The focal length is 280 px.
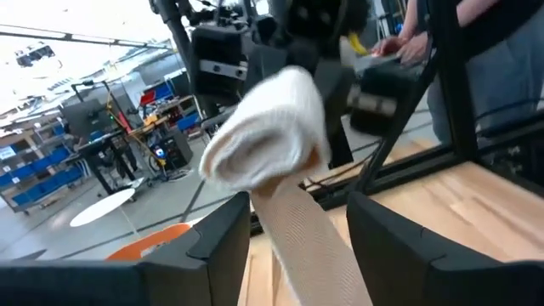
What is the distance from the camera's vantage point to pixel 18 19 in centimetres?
319.1

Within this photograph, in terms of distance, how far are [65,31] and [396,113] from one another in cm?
467.4

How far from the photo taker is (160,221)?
2833 mm

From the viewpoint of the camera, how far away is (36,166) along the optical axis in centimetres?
431.0

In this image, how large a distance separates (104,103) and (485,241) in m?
4.184

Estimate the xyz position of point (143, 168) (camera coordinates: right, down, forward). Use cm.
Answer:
(-191.1, 19.2, 399.3)

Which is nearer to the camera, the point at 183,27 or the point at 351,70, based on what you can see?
the point at 351,70

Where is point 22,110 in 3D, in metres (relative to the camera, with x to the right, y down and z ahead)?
(-3.791, -0.684, 4.099)

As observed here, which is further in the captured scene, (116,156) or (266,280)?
(116,156)

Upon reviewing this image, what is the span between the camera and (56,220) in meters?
4.085

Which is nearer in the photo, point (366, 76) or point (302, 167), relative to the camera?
point (302, 167)

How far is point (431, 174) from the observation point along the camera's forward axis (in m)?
0.562

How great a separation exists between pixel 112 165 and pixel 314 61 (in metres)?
4.289

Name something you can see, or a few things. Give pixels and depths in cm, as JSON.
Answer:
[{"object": "bandage", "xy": [264, 139], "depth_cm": 11.1}]

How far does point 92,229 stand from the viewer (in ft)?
10.710

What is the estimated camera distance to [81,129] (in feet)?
11.192

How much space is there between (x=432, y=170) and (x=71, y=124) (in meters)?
3.974

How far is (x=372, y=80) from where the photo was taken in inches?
9.14
